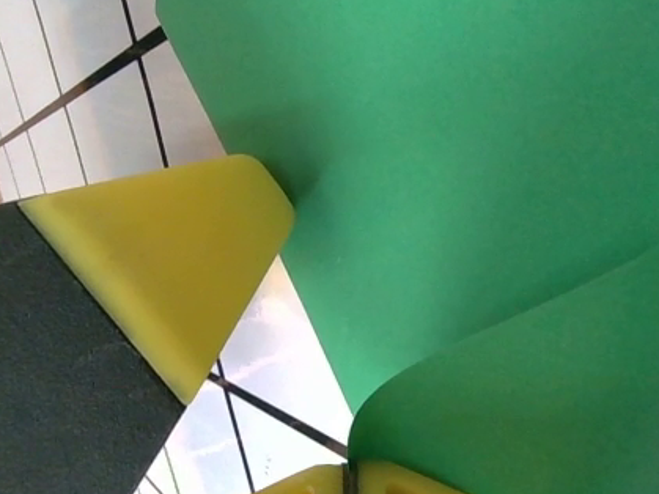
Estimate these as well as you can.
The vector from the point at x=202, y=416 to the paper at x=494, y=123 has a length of 6.9 inches.
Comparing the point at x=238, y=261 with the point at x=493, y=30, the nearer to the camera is the point at x=493, y=30.
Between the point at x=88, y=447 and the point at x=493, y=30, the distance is 3.0 inches.
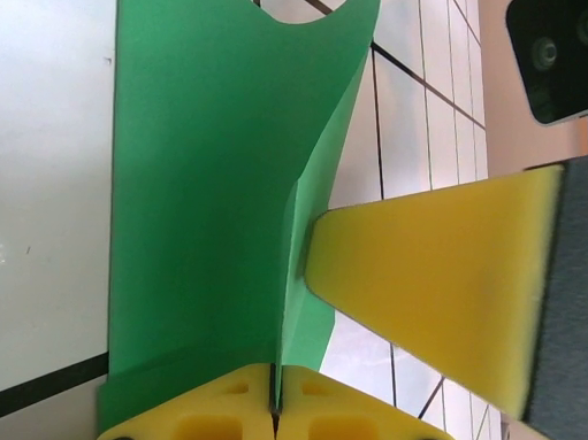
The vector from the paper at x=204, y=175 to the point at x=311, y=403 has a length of 2.3 inches.
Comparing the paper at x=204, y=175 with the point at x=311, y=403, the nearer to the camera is the point at x=311, y=403.
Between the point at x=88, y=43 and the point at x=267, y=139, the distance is 2.2 inches.
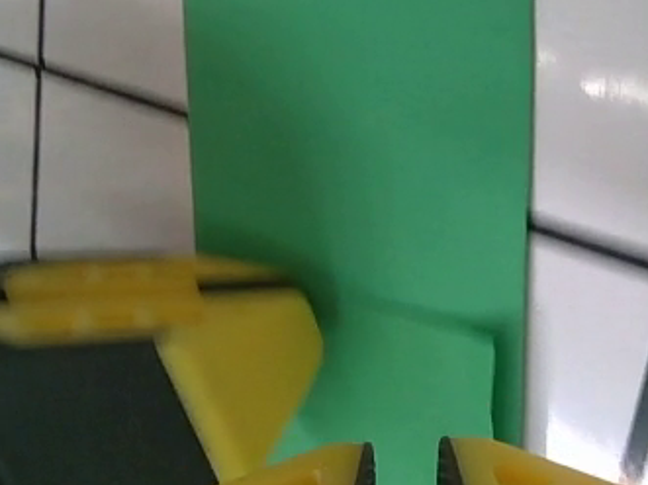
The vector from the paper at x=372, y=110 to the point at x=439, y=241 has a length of 1.2 inches.
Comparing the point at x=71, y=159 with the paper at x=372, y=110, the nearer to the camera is the paper at x=372, y=110.
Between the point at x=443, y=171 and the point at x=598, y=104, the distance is 1.3 inches.
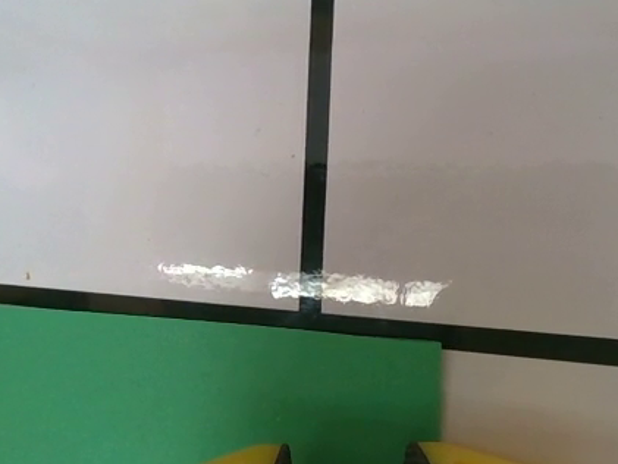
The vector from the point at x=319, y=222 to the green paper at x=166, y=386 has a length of 1.6 inches.
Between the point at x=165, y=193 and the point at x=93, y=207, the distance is 0.6 inches.
